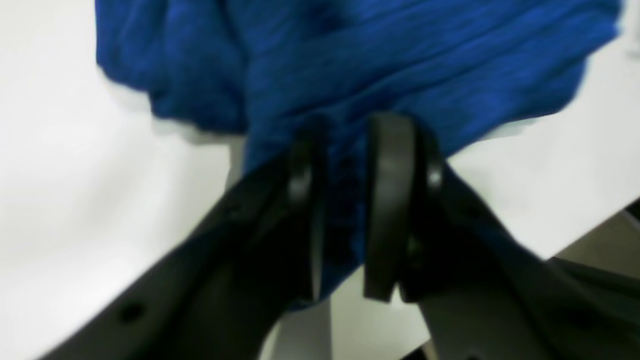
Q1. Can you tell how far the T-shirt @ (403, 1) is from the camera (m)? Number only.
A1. 0.150

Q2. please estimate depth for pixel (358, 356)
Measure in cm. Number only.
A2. 16.5

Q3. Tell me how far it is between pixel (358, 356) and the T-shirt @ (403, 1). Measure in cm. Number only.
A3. 13.2

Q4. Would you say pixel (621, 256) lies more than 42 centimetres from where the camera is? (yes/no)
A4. yes

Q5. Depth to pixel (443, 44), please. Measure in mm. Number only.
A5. 146

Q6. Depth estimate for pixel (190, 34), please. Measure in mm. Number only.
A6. 135

